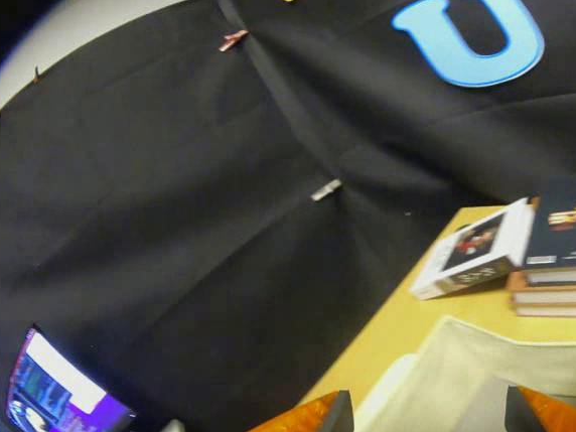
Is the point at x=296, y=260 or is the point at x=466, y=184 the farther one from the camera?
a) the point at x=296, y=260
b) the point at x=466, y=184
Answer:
a
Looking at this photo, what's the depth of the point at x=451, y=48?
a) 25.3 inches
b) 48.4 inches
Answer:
a
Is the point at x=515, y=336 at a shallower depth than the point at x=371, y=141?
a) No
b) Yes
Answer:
b
